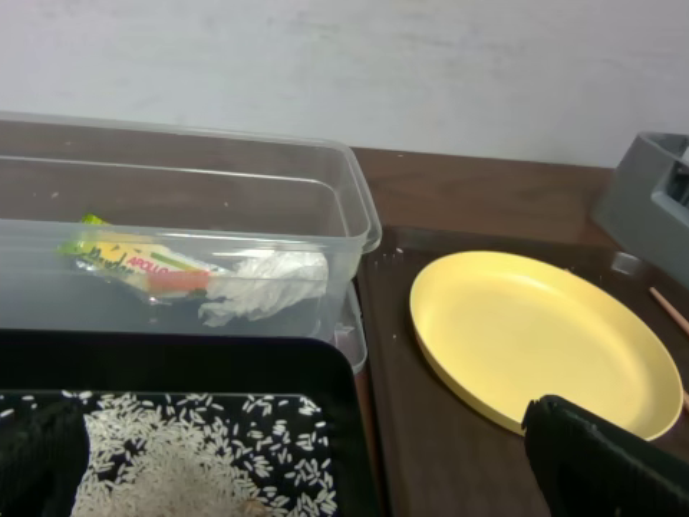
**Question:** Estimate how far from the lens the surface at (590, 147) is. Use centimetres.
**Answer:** 67.7

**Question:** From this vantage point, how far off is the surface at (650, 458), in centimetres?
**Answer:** 7.0

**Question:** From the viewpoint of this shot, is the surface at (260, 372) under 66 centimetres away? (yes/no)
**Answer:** Yes.

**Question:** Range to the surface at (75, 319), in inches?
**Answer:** 10.5

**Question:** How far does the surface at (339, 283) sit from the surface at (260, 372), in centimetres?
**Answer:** 7.1

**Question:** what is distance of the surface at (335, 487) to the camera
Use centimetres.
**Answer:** 24.2

